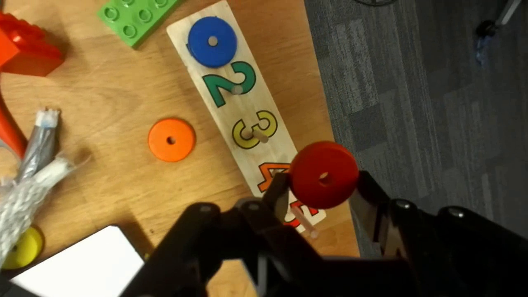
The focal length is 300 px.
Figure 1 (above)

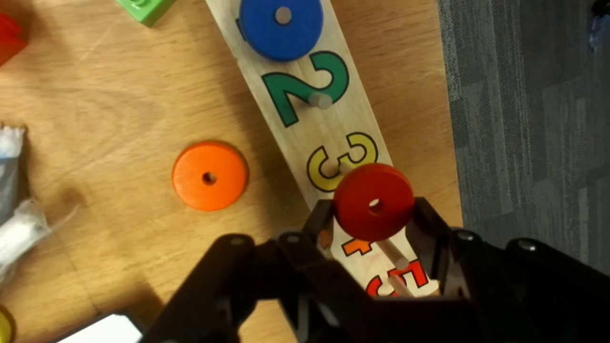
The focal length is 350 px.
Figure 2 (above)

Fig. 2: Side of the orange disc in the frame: left.
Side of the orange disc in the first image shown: left.
